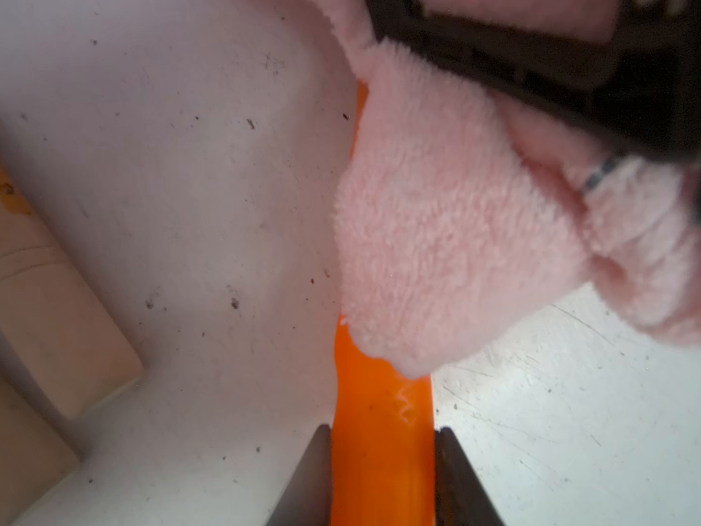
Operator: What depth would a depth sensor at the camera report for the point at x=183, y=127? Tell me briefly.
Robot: That's 13 centimetres.
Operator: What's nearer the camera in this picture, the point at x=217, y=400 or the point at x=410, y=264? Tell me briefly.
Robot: The point at x=410, y=264 is closer to the camera.
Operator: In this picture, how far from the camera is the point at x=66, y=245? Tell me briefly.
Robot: It's roughly 13 centimetres from the lens.
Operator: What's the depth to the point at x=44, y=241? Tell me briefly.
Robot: Maybe 11 centimetres.
